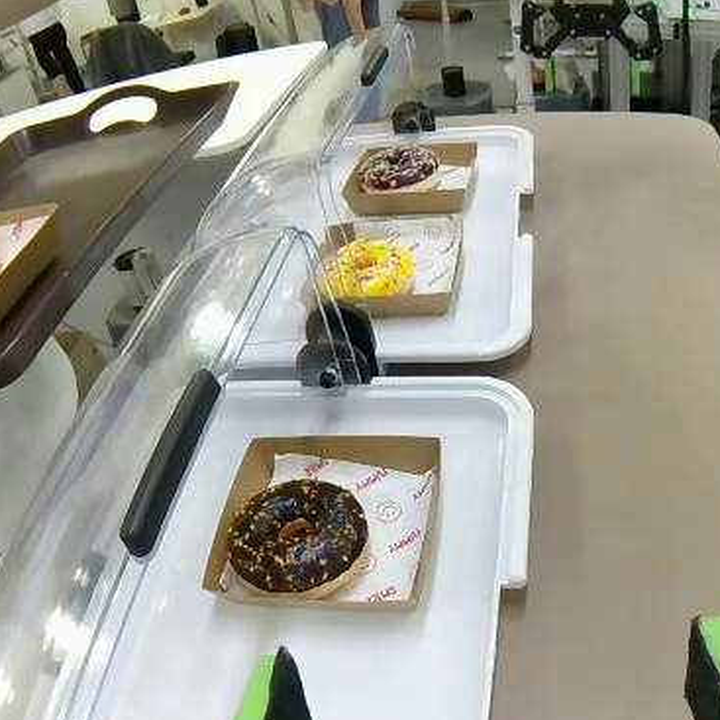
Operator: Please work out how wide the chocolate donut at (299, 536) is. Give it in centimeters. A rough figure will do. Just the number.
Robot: 9
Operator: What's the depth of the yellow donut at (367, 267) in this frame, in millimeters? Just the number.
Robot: 653
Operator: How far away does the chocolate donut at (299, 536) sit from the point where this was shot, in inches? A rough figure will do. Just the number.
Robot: 18
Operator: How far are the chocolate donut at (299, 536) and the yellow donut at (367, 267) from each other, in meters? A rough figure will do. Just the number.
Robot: 0.30
